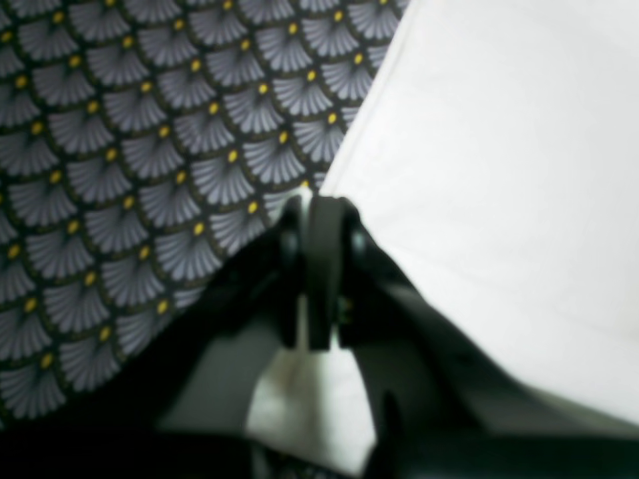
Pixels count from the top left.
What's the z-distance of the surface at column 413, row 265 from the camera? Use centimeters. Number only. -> 18.1
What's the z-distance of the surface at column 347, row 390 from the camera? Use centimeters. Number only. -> 16.6
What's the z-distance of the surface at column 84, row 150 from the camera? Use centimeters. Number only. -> 18.2
